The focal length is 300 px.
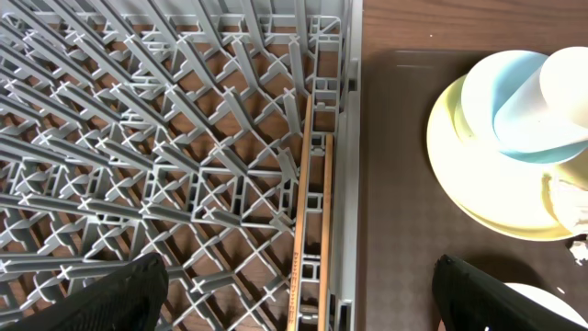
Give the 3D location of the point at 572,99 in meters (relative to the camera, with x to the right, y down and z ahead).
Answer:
(0.220, -0.053, 0.235)

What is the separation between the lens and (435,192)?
1.024 ft

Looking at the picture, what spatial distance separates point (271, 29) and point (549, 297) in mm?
389

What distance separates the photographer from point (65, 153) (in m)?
0.282

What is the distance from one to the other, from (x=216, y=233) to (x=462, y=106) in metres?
0.277

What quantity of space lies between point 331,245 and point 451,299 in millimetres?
209

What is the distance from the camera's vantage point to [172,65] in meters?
0.371

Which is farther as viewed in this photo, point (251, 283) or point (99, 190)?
point (99, 190)

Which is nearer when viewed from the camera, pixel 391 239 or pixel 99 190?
pixel 391 239

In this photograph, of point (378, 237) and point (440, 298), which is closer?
point (440, 298)

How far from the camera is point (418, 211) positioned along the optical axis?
30.8 cm

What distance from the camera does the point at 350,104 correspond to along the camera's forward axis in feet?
0.791

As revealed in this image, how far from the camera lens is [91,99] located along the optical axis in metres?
0.303

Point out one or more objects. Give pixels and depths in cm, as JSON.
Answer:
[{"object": "wooden chopsticks", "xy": [299, 229], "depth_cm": 29.2}]

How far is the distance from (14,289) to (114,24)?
0.310 metres

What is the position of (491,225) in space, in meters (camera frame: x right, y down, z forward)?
(0.191, 0.058, 0.289)

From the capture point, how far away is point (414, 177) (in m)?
0.318

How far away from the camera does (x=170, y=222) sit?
319 millimetres
